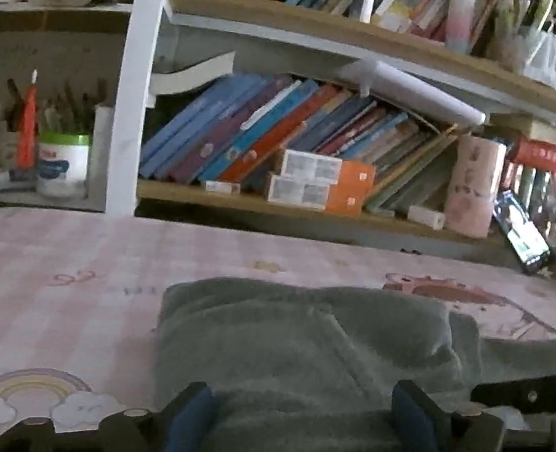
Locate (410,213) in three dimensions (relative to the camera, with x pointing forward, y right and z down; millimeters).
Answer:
(741, 218, -23)

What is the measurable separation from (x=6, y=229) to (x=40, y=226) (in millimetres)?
44

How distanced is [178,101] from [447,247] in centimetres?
51.8

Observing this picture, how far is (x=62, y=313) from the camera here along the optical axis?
31.2 cm

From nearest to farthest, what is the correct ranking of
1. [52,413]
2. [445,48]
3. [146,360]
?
1. [52,413]
2. [146,360]
3. [445,48]

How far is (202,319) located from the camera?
22.4 centimetres

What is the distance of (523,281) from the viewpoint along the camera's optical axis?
0.656m

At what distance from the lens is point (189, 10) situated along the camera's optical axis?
66.8 centimetres

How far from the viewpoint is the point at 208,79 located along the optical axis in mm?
642

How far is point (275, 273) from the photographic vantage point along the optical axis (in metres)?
0.485

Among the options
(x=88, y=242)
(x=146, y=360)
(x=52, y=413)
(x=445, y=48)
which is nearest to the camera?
(x=52, y=413)

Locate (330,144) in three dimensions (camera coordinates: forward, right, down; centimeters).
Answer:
(73.1, 8.4, -13.2)

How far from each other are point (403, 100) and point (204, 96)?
0.307 m

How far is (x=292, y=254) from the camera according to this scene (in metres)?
0.571

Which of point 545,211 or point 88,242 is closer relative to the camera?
point 88,242

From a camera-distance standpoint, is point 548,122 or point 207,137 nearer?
point 207,137

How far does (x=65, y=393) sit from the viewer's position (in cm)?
22.1

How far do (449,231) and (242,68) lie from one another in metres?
0.468

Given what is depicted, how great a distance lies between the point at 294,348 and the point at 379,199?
590 mm

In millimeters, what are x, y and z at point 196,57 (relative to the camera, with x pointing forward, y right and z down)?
(834, -158, -325)

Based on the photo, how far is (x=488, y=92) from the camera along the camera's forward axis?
0.792 metres

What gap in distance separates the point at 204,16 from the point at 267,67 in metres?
0.157

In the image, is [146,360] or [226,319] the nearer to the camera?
[226,319]
